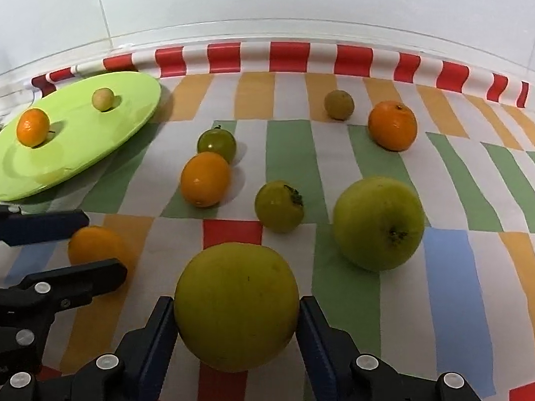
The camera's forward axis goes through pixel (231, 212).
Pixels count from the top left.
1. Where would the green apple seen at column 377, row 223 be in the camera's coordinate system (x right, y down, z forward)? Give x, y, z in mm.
(65, 1, 132)
